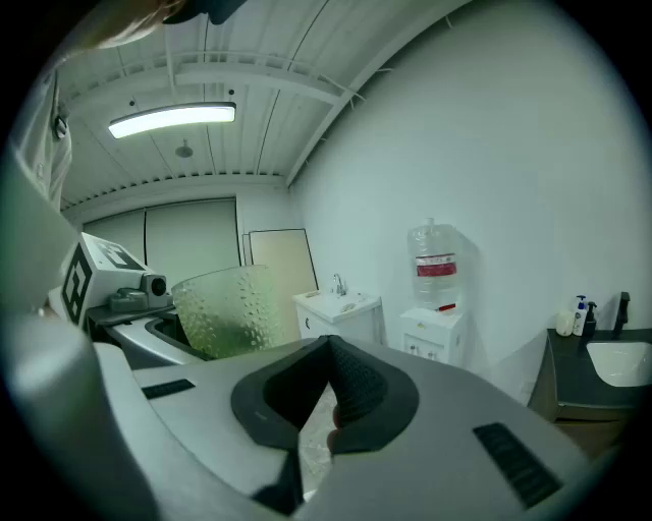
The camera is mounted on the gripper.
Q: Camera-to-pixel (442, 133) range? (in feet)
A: 2.1 feet
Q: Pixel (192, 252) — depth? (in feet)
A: 6.6 feet
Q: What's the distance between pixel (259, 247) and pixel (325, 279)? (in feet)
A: 3.4 feet
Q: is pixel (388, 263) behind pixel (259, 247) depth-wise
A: No
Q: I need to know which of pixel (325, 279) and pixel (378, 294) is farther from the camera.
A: Pixel (325, 279)
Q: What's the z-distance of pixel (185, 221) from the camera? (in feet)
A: 6.7 feet
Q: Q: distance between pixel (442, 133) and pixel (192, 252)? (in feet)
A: 10.7 feet
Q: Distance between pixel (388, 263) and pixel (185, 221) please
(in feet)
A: 10.1 feet
